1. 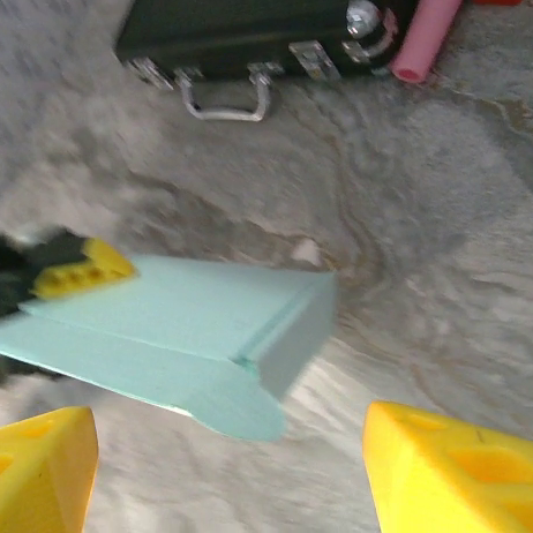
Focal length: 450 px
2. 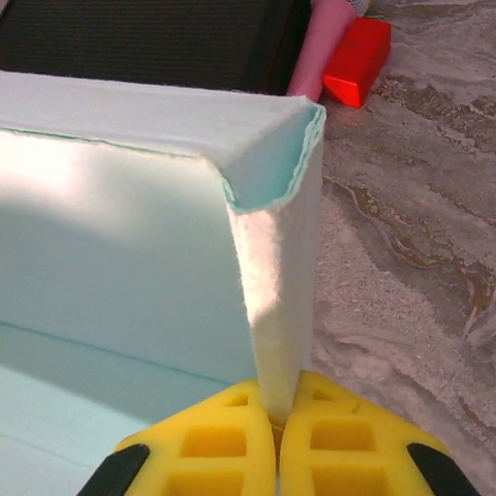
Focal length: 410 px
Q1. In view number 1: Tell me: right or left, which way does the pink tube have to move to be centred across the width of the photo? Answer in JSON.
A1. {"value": "left"}

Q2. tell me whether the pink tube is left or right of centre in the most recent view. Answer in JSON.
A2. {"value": "right"}

